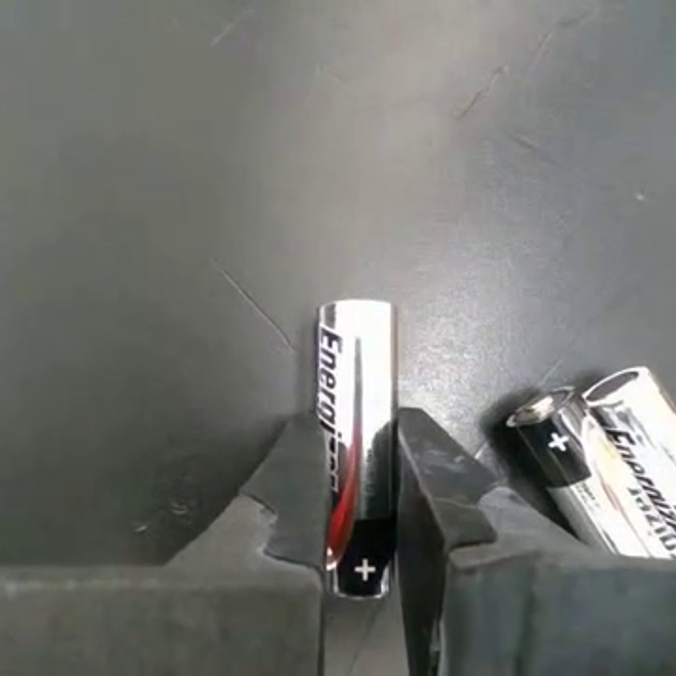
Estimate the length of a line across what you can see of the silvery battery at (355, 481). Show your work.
True size ~ 5.2 cm
Edge pixels: (355, 301), (355, 596)
Size in pixels = 596 - 301 = 295 px
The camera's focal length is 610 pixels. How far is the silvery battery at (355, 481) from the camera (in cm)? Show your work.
Depth = focal length * true size / size in pixels = 610 * 5.2 / 295 = 10.8 cm
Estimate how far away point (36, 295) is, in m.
0.111
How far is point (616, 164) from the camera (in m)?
0.125
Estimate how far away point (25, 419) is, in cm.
10.8
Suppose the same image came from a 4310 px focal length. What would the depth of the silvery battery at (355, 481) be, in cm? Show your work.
Depth = focal length * true size / size in pixels = 4310 * 5.2 / 295 = 76.0 cm
